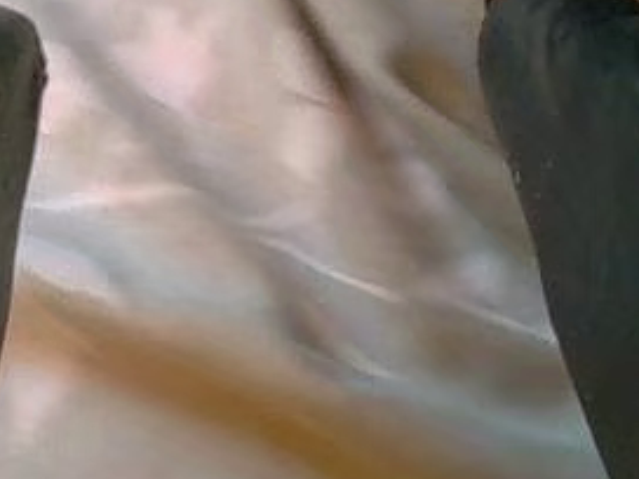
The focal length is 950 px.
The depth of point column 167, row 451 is 15.1 centimetres.
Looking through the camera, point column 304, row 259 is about 15.9 centimetres away.
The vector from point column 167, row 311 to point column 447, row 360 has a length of 4.6 centimetres.
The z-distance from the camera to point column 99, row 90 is 18.3 centimetres.
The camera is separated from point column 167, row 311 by 15.6 centimetres.
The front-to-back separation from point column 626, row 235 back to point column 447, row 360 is 8.4 centimetres.
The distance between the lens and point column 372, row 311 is 15.9 centimetres.
